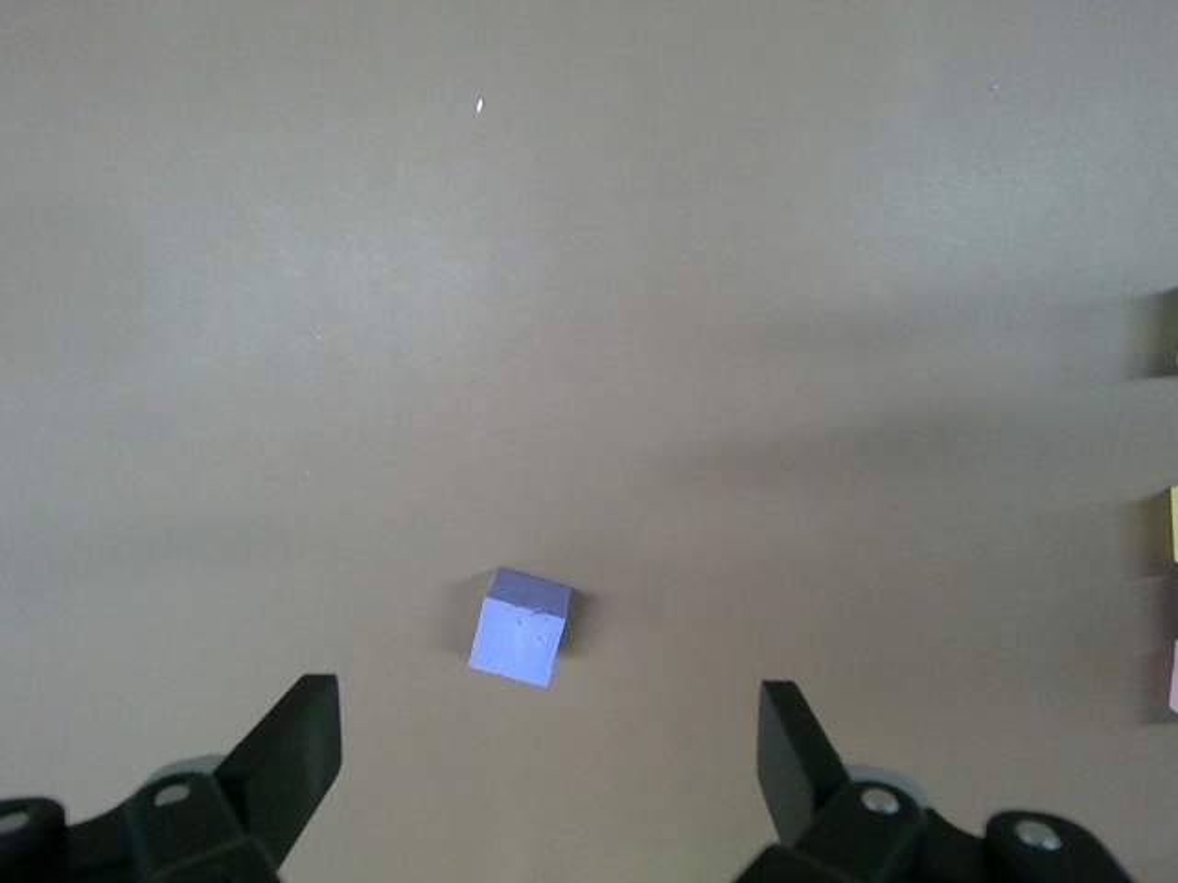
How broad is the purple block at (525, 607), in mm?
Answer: 60 mm
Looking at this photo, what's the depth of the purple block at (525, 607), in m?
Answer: 0.525 m
